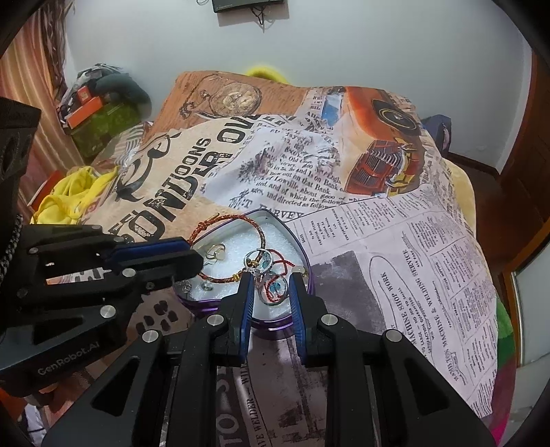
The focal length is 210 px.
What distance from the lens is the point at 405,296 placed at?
0.14 meters

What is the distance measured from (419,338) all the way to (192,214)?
9.48 inches

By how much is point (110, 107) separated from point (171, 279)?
167.5 cm

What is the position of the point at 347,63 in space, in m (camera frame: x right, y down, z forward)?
(0.459, -0.954, 0.897)

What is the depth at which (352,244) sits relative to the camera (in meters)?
0.18

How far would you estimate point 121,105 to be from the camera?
3.647 feet

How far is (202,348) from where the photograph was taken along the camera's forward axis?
0.06 m

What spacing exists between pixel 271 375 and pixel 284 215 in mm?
148

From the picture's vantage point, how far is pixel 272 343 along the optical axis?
13.1cm

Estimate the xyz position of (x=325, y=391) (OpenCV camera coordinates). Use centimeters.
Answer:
(3.6, 10.3, 10.0)

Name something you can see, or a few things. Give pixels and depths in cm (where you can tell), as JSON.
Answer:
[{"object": "newspaper-and-car print bedspread", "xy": [394, 274], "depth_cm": 15.2}, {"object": "purple heart-shaped tin", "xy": [303, 251], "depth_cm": 14.5}, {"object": "gold ring", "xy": [216, 251]}, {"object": "red-and-gold cord bracelet", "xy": [218, 218]}]

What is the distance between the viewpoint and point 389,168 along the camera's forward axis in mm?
258

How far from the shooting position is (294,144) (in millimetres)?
260

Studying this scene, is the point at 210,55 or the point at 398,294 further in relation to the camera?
the point at 210,55

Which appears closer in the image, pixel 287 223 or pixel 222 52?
pixel 287 223

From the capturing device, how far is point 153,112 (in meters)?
1.34

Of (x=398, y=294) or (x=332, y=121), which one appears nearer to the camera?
(x=398, y=294)

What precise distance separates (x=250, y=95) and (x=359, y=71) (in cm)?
94.5
